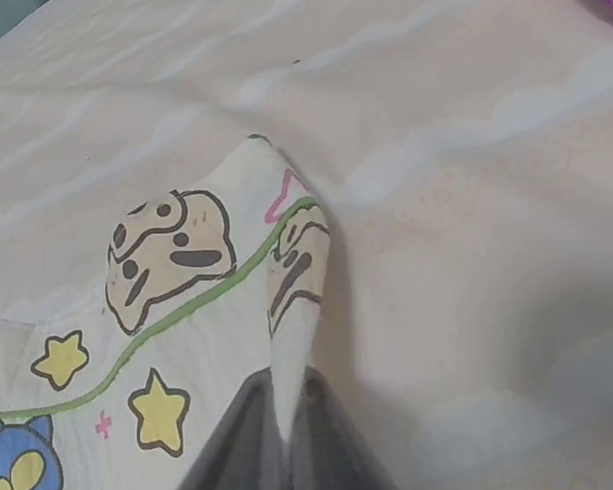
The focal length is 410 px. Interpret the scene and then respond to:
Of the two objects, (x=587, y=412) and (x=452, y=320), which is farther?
(x=452, y=320)

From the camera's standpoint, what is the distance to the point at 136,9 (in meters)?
0.346

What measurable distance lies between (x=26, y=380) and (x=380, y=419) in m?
0.117

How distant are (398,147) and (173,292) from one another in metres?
0.083

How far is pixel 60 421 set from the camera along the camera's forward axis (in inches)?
4.50

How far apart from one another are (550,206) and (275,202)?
0.075m

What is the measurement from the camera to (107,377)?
0.116m

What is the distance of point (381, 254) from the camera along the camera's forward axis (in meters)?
0.113

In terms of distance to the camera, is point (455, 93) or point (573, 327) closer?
point (573, 327)

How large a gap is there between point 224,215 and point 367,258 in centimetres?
4.4

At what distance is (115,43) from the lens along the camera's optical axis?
31.0cm

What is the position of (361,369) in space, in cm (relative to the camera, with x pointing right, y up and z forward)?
(1.4, -3.0, 10.0)

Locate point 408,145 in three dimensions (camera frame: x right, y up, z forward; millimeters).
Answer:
(33, 31, 128)

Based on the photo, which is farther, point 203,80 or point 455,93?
point 203,80

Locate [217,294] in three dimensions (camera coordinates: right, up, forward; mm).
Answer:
(-24, -14, 112)

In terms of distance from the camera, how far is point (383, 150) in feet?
0.429

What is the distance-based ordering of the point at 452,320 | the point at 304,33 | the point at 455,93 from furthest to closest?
the point at 304,33 > the point at 455,93 > the point at 452,320

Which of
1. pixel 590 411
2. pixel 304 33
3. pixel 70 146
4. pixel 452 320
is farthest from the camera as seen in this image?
pixel 70 146

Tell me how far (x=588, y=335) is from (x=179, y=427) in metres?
0.099

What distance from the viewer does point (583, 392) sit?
7.8 cm

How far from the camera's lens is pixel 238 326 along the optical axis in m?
0.106

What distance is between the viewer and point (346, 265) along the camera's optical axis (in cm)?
11.6

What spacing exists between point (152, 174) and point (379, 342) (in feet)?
0.420
